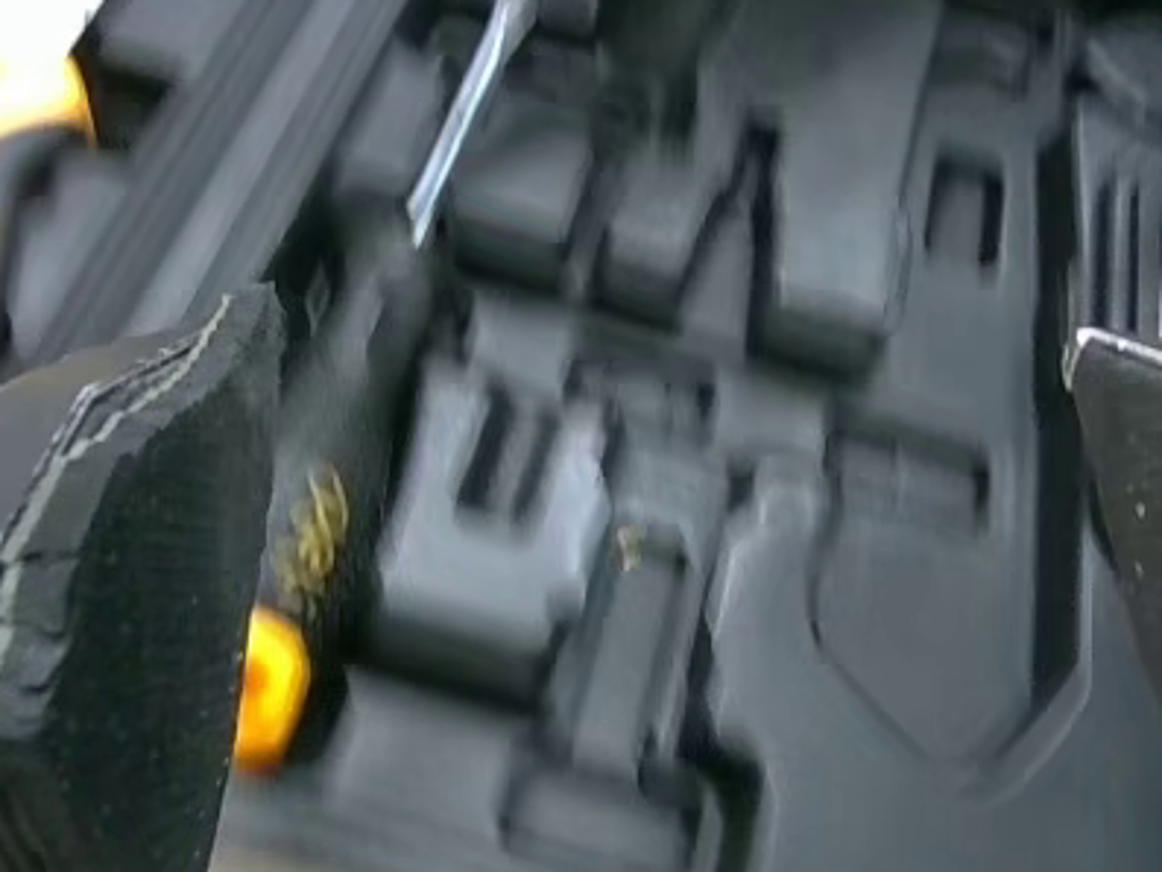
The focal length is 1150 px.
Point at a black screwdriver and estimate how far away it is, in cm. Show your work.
Pixel: (346, 393)
Opposite edges: (313, 338), (414, 368)
Apparent span = sqrt((414 - 313)^2 + (368 - 338)^2) = 105 px
Real span: about 1.6 cm
Depth = focal length * real span / apparent span = 1150 * 1.6 / 105 = 17.5 cm
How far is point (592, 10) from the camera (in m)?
0.228
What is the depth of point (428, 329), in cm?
18.6
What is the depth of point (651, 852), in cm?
15.1
